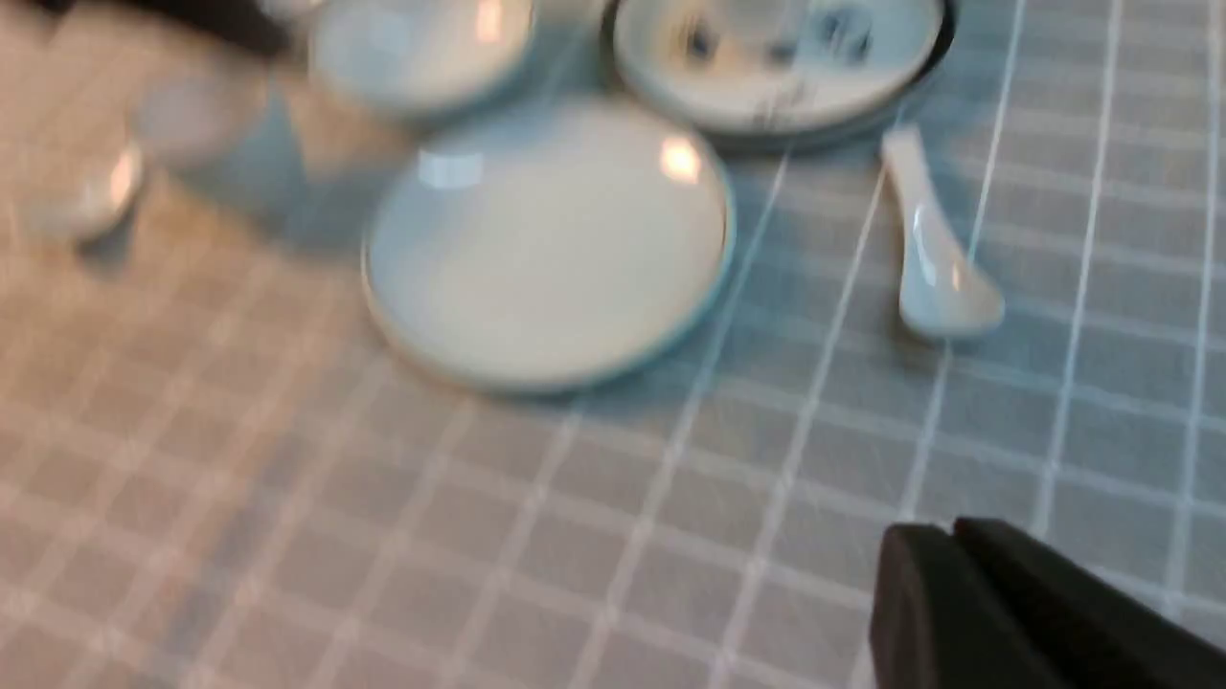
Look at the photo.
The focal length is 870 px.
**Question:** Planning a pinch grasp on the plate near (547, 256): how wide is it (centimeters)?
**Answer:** 18.0 cm.

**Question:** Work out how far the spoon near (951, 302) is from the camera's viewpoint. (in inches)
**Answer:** 15.2 in.

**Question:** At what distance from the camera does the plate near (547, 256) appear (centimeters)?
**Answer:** 42.9 cm.

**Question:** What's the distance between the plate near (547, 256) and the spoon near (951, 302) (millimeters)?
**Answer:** 190 mm.

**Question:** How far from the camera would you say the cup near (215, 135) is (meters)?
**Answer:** 0.435 m.

